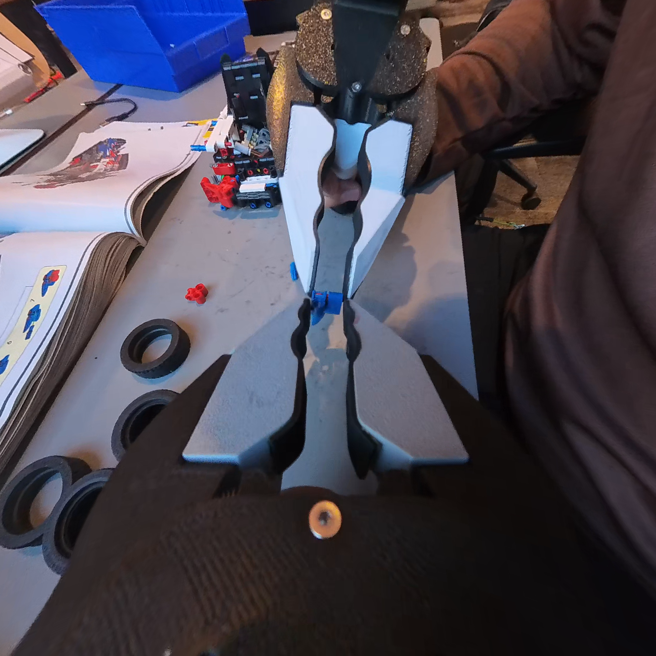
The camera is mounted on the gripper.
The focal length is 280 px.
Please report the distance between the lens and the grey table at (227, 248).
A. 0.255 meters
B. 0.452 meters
A.
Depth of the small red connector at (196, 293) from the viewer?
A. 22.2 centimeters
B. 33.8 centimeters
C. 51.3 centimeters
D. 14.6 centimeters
A.
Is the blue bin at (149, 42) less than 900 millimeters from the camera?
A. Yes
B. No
A.
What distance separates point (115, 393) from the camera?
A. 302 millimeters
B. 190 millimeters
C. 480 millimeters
B.
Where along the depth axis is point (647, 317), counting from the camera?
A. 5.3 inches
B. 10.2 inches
A.
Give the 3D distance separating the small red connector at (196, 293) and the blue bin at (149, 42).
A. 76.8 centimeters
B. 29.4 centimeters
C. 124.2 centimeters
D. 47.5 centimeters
D.
